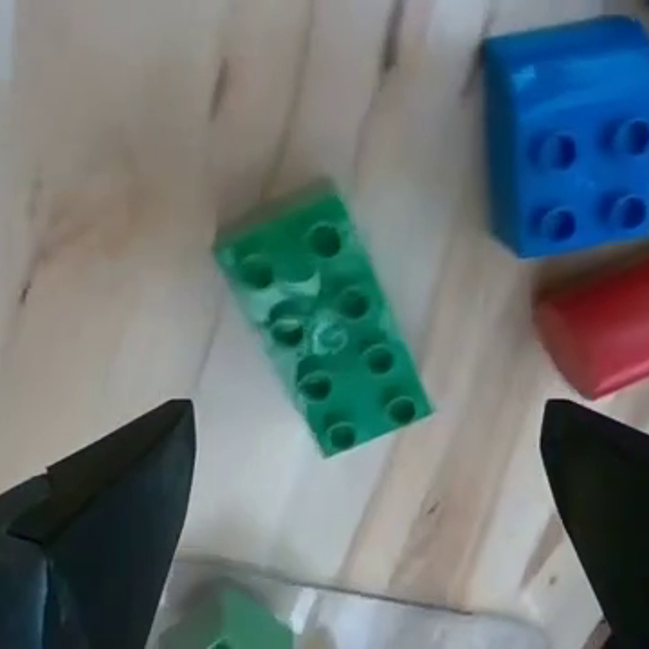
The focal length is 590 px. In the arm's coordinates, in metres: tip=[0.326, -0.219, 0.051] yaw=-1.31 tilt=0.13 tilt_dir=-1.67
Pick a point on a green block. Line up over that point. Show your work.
Green block: pixel (292, 260)
Spot straight below the gripper: (339, 350)
Error right in the picture ≈ -0.012 m
Error up in the picture ≈ 0.023 m
Picture right, in the arm's axes = (cos(yaw), sin(yaw)) = (cos(-1.31), sin(-1.31)) = (0.258, -0.966)
Picture up, in the arm's axes = (-sin(yaw), cos(yaw)) = (0.966, 0.258)
Move = error right · picture right + error up · picture up = -0.012 · (0.258, -0.966) + 0.023 · (0.966, 0.258) = (0.019, 0.018) m
New position = tip + move = (0.326, -0.219) + (0.019, 0.018) = (0.345, -0.201) m
Distance to move = √(0.019² + 0.018²) = 0.026 m
Lined up already (within 0.02 m)? 0.026 ≥ 0.02, so no
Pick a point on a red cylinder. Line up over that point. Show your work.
Red cylinder: pixel (624, 325)
Spot straight below the gripper: (339, 350)
Error right in the picture ≈ 0.069 m
Error up in the picture ≈ 0.004 m
Picture right, in the arm's axes = (cos(yaw), sin(yaw)) = (cos(-1.31), sin(-1.31)) = (0.258, -0.966)
Picture up, in the arm's axes = (-sin(yaw), cos(yaw)) = (0.966, 0.258)
Move = error right · picture right + error up · picture up = 0.069 · (0.258, -0.966) + 0.004 · (0.966, 0.258) = (0.022, -0.066) m
New position = tip + move = (0.326, -0.219) + (0.022, -0.066) = (0.348, -0.285) m
Distance to move = √(0.022² + (-0.066)²) = 0.070 m
Lined up already (within 0.02 m)? 0.070 ≥ 0.02, so no
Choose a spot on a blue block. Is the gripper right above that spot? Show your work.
Blue block: pixel (574, 74)
Spot straight below the gripper: (339, 350)
Error right in the picture ≈ 0.048 m
Error up in the picture ≈ 0.061 m
Picture right, in the arm's axes = (cos(yaw), sin(yaw)) = (cos(-1.31), sin(-1.31)) = (0.258, -0.966)
Picture up, in the arm's axes = (-sin(yaw), cos(yaw)) = (0.966, 0.258)
Move = error right · picture right + error up · picture up = 0.048 · (0.258, -0.966) + 0.061 · (0.966, 0.258) = (0.071, -0.031) m
New position = tip + move = (0.326, -0.219) + (0.071, -0.031) = (0.397, -0.250) m
Distance to move = √(0.071² + (-0.031)²) = 0.077 m
Lined up (within 0.02 m)? 0.077 ≥ 0.02, so no
